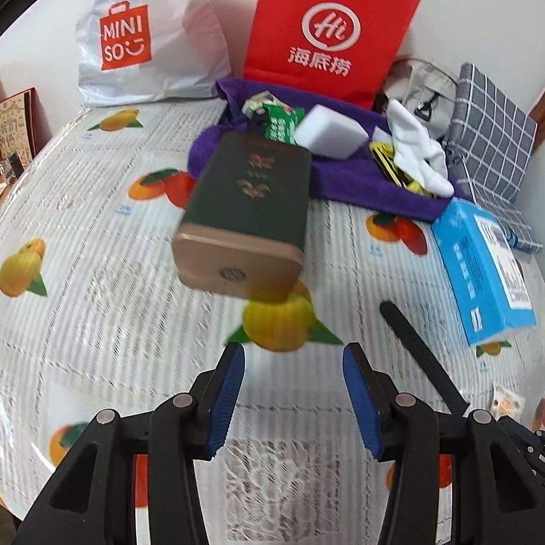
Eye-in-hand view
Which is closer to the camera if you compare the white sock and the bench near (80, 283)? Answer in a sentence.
Between the white sock and the bench, the lens is nearest to the bench.
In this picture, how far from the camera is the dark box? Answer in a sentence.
The distance from the camera to the dark box is 15.7 centimeters.
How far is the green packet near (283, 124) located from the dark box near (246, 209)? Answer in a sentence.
In the real scene, the green packet and the dark box are separated by 19.3 centimeters, point to point.
